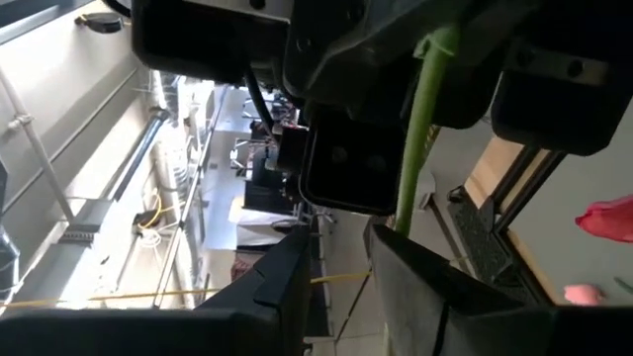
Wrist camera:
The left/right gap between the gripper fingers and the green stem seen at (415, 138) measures 1.1 centimetres to the right.
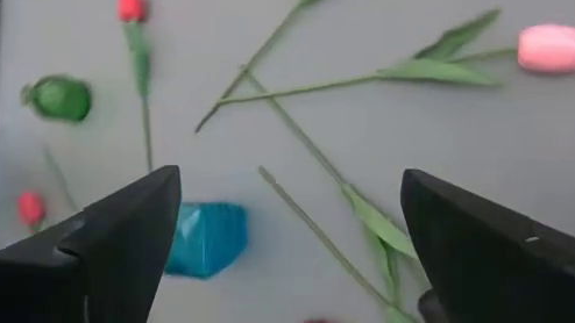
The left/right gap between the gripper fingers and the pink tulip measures 21.0 centimetres to the right.
